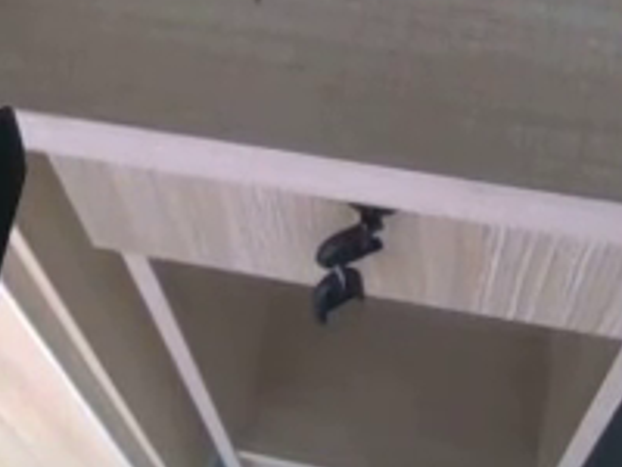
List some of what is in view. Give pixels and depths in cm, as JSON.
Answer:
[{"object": "drawer latch", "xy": [340, 263], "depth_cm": 42.4}]

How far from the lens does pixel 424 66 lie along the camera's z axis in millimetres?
395

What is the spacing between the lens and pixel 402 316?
992 mm

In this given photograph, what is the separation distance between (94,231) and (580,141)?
0.830 ft

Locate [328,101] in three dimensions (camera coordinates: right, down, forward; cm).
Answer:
(0.7, -5.0, 39.0)

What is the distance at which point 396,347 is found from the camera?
0.975 metres

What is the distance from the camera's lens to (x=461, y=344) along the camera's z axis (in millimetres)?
974

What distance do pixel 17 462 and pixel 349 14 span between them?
59.2 centimetres

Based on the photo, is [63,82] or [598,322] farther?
[598,322]

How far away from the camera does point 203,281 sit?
0.710 meters

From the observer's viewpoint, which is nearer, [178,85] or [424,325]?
[178,85]

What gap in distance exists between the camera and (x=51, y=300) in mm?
578

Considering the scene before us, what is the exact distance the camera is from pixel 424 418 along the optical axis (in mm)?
944

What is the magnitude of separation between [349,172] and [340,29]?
2.53 inches

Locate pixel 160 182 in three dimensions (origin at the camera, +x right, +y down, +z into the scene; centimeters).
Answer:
(-6.6, -2.2, 45.1)

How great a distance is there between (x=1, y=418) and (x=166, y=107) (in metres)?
0.443

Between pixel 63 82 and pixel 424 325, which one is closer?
pixel 63 82

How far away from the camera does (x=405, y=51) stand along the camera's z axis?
1.309ft
